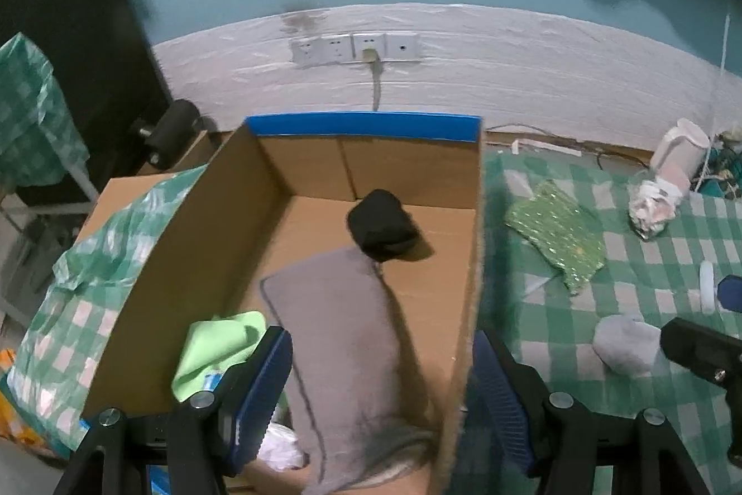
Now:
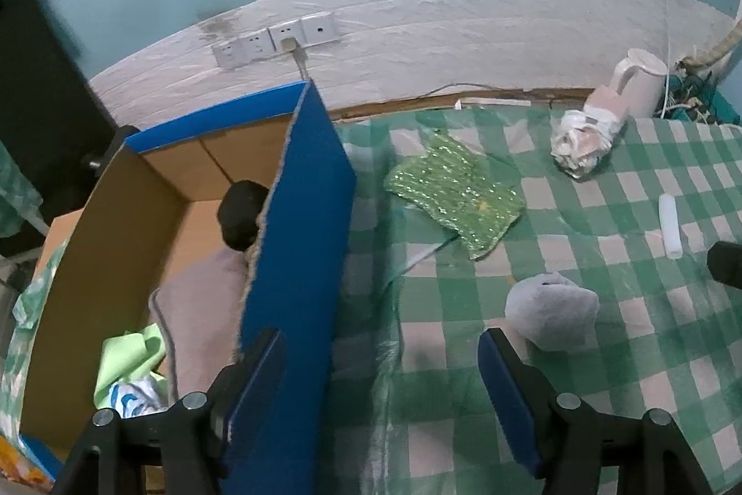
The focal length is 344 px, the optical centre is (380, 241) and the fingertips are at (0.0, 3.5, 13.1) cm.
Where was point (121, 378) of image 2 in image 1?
[210, 365]
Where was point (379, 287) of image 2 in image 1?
[502, 308]
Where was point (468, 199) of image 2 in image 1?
[570, 243]
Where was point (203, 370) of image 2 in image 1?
[356, 369]
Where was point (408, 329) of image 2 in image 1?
[525, 346]
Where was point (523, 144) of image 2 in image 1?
[606, 202]
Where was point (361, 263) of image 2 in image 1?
[487, 285]
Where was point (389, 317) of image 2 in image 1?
[512, 334]
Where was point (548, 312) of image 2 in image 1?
[631, 344]
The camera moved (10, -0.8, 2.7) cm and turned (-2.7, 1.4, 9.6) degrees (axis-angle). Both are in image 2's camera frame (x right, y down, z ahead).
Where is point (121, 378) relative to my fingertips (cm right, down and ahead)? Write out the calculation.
Same point in image 1: (210, 365)
Lens distortion: too large to triangulate
Depth by eye ≈ 22.0 cm
Right of the camera ≈ -22.6 cm
Down from the camera ≈ 12.0 cm
From the fingertips = (right, down, depth) - fingertips = (-22.6, 12.0, 22.0) - (0.0, 3.5, 13.1) = (-22.6, 8.5, 8.9) cm
Between the fingers? no
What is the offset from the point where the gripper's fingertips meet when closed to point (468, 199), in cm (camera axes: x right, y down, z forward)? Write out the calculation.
Same point in image 1: (570, 243)
Lens distortion: too large to triangulate
Depth by eye ≈ 27.1 cm
Right of the camera ≈ 7.2 cm
Down from the camera ≈ -3.5 cm
From the fingertips = (right, down, depth) - fingertips = (7.2, -3.5, 27.1) - (0.0, 3.5, 13.1) = (7.2, -7.0, 14.0) cm
Between the fingers? no
